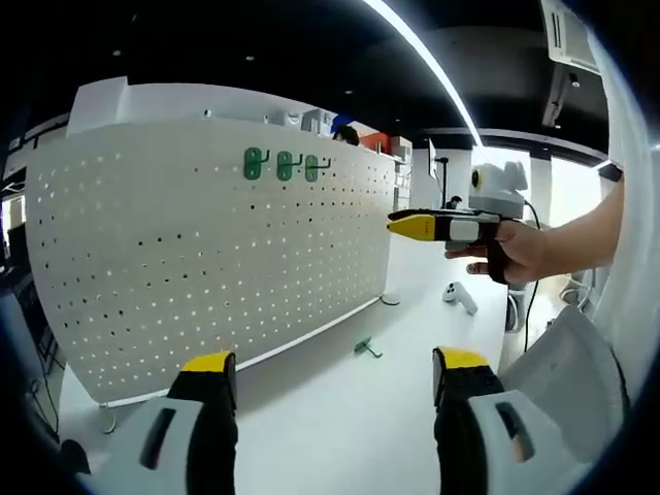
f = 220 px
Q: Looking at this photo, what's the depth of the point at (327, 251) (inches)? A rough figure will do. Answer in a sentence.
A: Looking through the camera, the point at (327, 251) is about 16 inches away.
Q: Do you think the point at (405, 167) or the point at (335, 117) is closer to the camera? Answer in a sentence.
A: Of the two, the point at (405, 167) and the point at (335, 117), the one nearest the camera is the point at (335, 117).
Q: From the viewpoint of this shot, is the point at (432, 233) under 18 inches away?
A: Yes.
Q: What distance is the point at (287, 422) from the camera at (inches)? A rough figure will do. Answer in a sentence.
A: The photo places the point at (287, 422) at a depth of 9 inches.
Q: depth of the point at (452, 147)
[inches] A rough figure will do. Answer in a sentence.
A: In camera coordinates, the point at (452, 147) has a depth of 183 inches.
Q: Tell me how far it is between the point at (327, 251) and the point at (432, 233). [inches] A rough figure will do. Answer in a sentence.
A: The point at (432, 233) lies at a distance from the point at (327, 251) of about 9 inches.
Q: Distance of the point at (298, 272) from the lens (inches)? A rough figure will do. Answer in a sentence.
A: The range from the camera to the point at (298, 272) is 14 inches.
